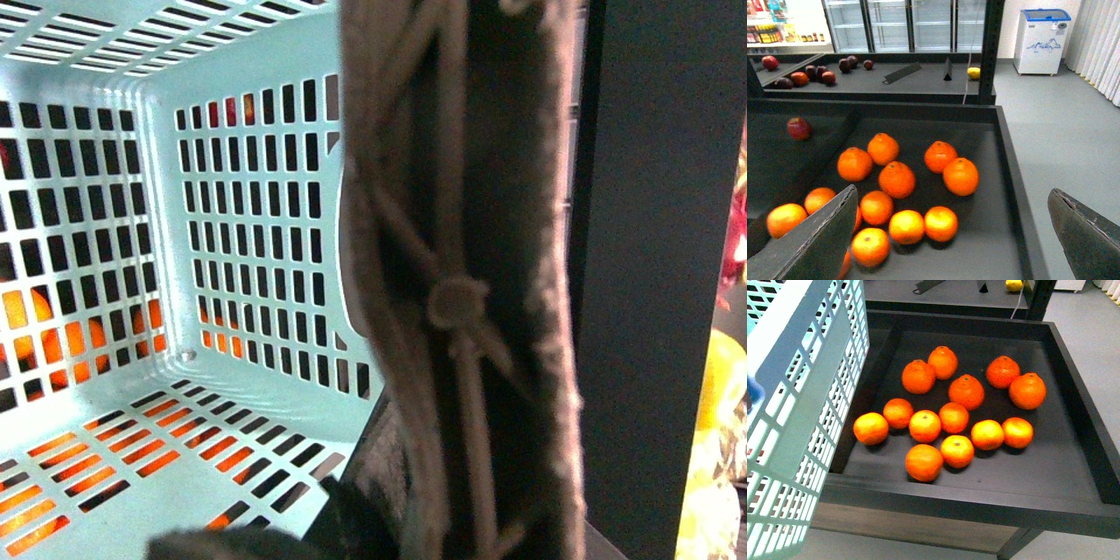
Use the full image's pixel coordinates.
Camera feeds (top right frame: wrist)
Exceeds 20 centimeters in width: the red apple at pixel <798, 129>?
nope
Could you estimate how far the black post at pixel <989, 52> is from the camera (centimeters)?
84.3 centimeters
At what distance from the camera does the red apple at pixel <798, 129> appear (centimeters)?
83.7 centimeters
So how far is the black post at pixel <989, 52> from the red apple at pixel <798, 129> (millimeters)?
747 millimeters
